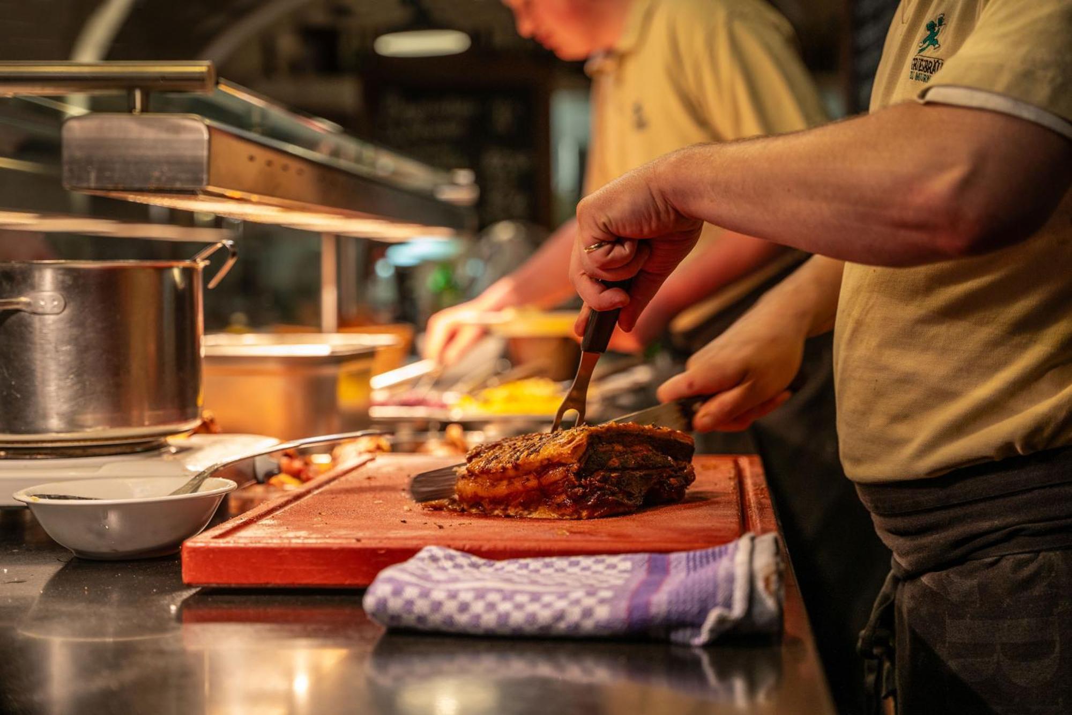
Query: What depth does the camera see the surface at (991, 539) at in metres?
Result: 1.43m
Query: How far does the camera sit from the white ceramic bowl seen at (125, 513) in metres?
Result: 1.35m
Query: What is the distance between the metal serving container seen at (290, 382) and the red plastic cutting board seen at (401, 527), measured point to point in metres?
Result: 0.60m
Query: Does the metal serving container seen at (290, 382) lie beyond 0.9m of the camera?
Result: yes
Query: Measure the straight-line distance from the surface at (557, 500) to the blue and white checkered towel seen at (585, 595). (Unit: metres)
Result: 0.29m
